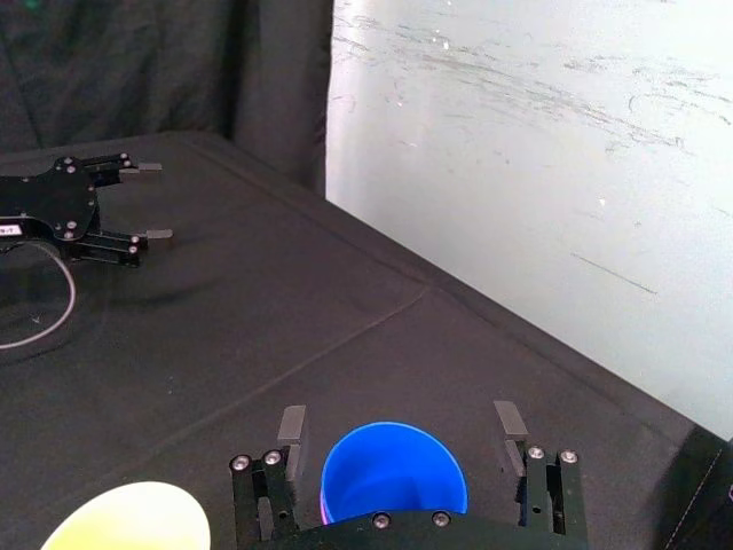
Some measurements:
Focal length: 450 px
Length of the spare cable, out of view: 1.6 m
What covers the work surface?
Dark cloth
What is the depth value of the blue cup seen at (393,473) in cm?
Roughly 24.6 cm.
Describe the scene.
A black gripper reaches over a surface covered in dark cloth, with a blue cup between its fingers and a pale yellow object to the left. Another black gripper comes in from the left side. A scuffed, light-colored panel stands on the right, and dark fabric hangs at the back.
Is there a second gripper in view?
Yes, another black gripper is on the left.
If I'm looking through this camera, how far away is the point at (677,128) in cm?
Roughly 51.6 cm.
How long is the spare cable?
1.6 m
